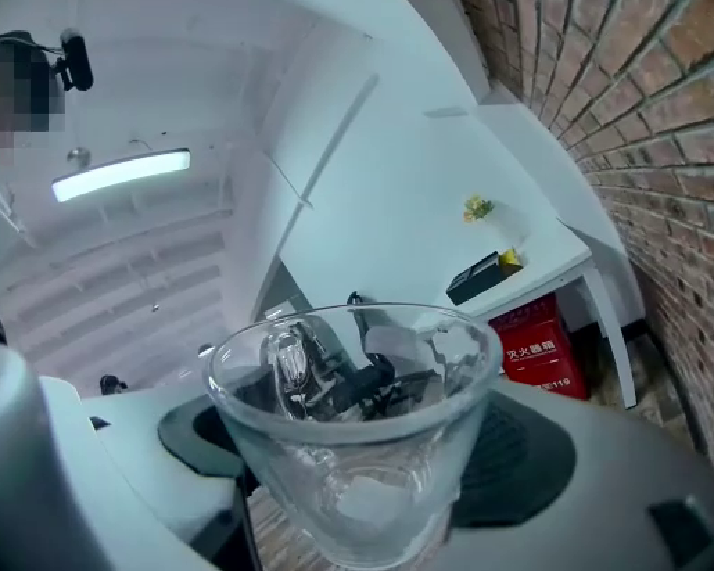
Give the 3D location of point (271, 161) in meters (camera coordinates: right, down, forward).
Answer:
(-0.865, -1.214, 1.781)

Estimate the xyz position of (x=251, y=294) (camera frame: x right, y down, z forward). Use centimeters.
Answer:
(-210.8, 20.7, 397.1)

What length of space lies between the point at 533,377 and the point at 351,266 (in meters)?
1.48

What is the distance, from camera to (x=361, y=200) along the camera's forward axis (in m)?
1.42

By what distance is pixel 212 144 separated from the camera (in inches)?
68.20

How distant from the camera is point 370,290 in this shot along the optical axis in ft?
5.88

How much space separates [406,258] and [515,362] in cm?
90.3

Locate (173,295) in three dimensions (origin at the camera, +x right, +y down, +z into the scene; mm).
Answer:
(-3609, 284, 3411)

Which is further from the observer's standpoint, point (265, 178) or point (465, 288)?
point (265, 178)

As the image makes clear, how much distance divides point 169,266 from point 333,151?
3.56 m

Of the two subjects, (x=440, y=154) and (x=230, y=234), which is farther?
(x=230, y=234)

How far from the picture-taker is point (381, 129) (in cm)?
107.1

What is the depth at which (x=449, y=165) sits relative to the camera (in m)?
0.95

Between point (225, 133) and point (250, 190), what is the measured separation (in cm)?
76.3

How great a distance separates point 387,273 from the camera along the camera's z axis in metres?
1.59

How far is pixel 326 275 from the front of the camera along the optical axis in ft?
6.96

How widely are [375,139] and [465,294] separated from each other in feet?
3.51

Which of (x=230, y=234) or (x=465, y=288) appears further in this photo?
(x=230, y=234)

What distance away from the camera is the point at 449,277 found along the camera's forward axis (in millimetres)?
1261

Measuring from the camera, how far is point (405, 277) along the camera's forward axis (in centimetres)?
149.8

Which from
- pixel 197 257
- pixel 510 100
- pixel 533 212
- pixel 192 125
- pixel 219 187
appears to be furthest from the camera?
pixel 197 257

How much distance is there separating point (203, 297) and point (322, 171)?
163.74 inches

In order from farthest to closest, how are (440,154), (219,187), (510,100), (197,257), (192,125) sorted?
(197,257), (219,187), (192,125), (440,154), (510,100)
